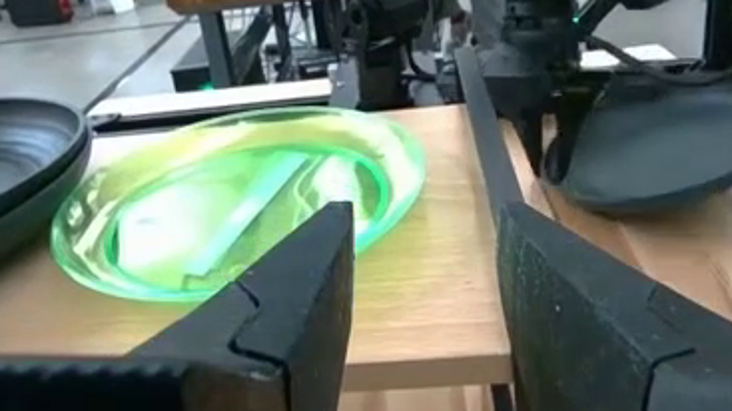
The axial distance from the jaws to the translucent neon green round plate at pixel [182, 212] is 0.167 m.
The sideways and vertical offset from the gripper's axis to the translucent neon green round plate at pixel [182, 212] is 0.100 m left and 0.086 m down.
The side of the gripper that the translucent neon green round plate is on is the left.
